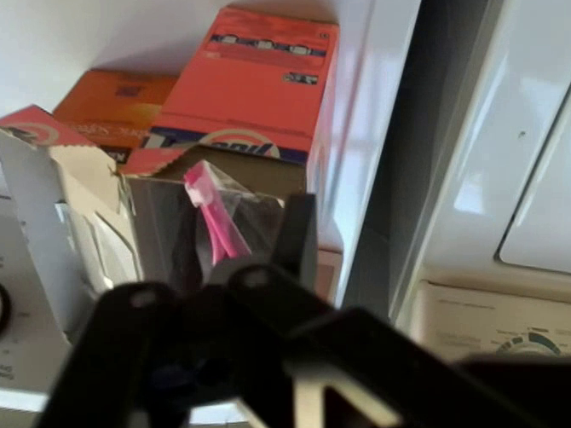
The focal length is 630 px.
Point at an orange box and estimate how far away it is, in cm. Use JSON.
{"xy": [244, 105], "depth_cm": 41.6}
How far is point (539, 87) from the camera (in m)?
0.548
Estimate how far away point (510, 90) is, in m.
0.552
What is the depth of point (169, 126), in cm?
39.0
